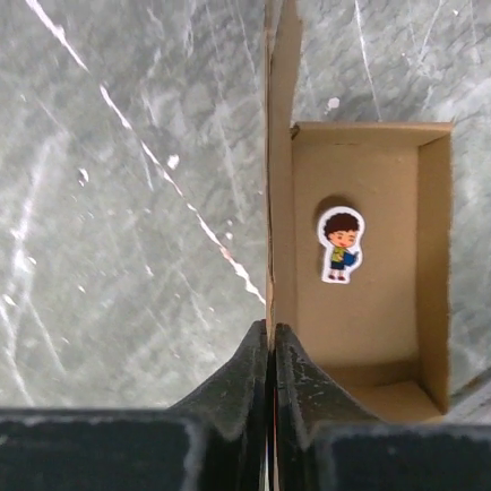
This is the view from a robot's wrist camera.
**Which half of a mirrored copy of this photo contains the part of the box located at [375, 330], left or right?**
left

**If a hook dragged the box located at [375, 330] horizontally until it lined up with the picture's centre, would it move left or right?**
left

